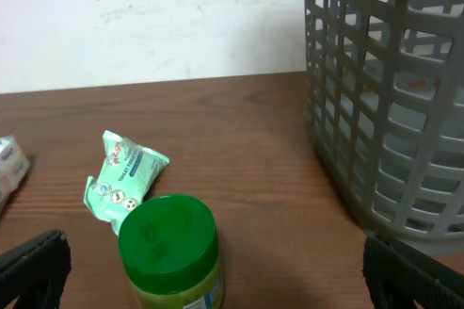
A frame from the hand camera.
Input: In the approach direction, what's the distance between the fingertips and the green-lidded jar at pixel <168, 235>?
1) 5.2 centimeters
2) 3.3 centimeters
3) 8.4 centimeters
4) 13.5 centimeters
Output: 3)
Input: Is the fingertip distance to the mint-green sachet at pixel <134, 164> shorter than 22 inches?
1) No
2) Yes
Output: 2)
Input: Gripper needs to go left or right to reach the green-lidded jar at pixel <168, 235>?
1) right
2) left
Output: 2)
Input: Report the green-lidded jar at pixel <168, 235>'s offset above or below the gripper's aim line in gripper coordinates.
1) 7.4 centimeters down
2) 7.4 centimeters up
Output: 1)
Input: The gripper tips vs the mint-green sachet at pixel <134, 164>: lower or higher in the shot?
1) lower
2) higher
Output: 1)
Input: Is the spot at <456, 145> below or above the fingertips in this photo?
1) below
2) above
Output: 2)
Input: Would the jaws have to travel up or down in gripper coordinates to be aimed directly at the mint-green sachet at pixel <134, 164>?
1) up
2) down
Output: 2)
